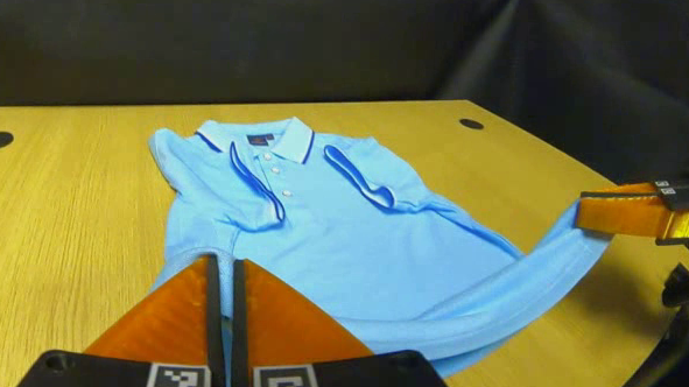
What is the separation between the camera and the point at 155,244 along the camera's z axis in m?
0.284

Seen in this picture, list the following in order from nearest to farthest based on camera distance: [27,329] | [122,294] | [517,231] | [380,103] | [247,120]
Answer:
[27,329]
[122,294]
[517,231]
[247,120]
[380,103]

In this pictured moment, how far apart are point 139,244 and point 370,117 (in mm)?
462

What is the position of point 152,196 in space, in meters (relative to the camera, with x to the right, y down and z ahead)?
(-0.188, 0.009, 0.336)

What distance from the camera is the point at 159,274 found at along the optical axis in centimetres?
25.8

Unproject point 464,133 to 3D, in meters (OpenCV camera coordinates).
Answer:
(0.224, -0.110, 0.653)

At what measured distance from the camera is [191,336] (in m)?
0.092

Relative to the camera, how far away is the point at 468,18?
731mm

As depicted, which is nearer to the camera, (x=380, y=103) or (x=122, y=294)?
(x=122, y=294)

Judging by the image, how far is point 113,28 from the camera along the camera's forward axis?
1.361 ft

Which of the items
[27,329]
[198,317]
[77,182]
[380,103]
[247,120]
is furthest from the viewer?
[380,103]

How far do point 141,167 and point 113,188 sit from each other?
5.2 cm

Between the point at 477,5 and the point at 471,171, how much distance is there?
494 mm

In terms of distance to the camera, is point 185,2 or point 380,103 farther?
point 380,103

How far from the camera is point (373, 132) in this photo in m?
0.583

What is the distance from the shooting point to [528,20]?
2.721 ft

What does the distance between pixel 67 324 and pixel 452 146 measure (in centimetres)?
56.4

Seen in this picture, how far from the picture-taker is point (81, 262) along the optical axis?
0.239 meters

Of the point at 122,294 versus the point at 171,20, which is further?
the point at 171,20

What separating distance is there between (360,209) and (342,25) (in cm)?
40.5

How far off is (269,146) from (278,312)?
38.5 cm

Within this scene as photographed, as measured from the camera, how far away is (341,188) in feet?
1.379

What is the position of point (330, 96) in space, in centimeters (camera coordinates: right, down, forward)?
(-2.2, -20.6, 68.2)
